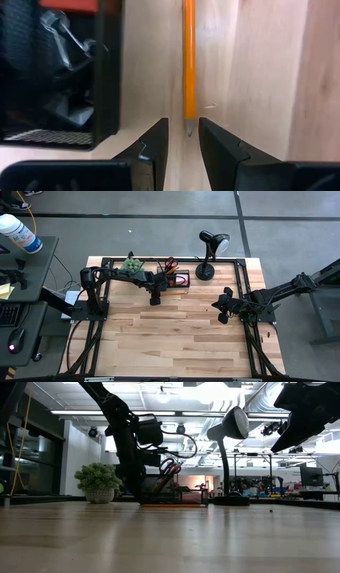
* **TCP line-up move for the pencil near (x=189, y=63):** Right by 2 millimeters, then up by 38 millimeters.
* **end effector approach offset of the pencil near (x=189, y=63):** 15 millimeters.
